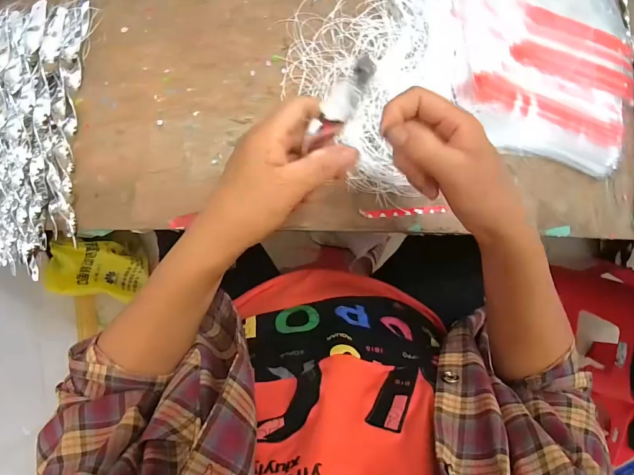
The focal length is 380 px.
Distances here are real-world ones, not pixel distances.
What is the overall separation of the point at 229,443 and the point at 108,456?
8.2 centimetres

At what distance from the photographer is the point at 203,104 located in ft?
1.156

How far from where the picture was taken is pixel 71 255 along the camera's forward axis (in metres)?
0.814

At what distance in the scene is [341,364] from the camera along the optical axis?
0.941 feet

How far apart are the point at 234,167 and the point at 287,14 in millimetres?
223

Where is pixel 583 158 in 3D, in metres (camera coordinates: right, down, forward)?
(0.324, -0.092, 0.368)

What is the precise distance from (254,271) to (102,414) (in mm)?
355

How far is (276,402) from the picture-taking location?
0.253m

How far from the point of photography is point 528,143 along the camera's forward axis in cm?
36.2

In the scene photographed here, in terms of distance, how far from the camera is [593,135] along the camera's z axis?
362 millimetres

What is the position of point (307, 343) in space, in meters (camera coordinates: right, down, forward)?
(-0.007, 0.093, 0.330)

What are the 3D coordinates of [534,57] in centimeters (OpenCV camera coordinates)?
(26.5, -20.5, 36.0)

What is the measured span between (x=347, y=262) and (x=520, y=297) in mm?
807

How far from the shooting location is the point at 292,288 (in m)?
0.406

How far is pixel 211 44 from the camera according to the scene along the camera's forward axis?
353 millimetres

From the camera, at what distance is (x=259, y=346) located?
0.329 meters

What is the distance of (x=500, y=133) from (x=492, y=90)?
0.046m
